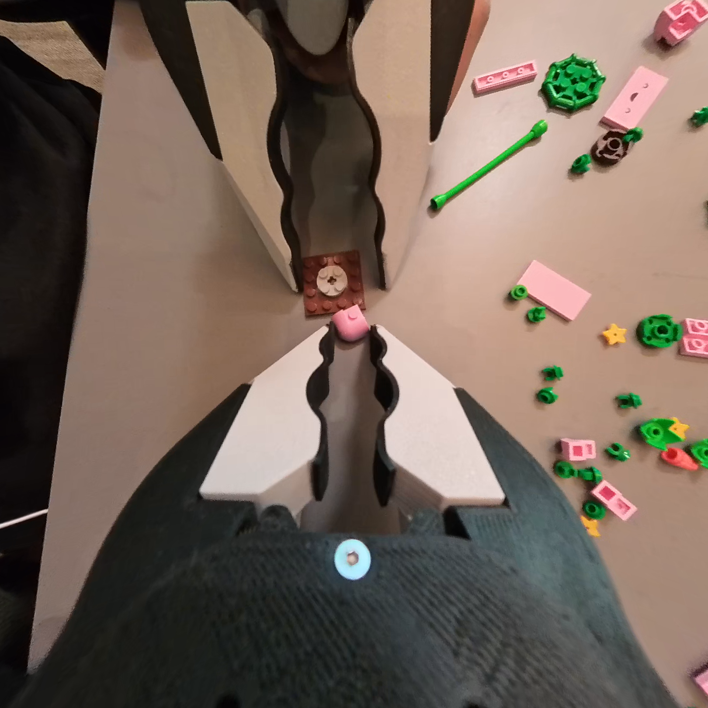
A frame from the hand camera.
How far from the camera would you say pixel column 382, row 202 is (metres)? 0.123 m
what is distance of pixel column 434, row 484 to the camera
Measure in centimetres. 6.6 cm
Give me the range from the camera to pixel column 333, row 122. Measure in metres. 0.169 m
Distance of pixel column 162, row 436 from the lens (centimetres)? 16.3 cm
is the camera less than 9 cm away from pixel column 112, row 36 No
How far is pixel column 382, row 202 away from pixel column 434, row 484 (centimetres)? 10.8 cm
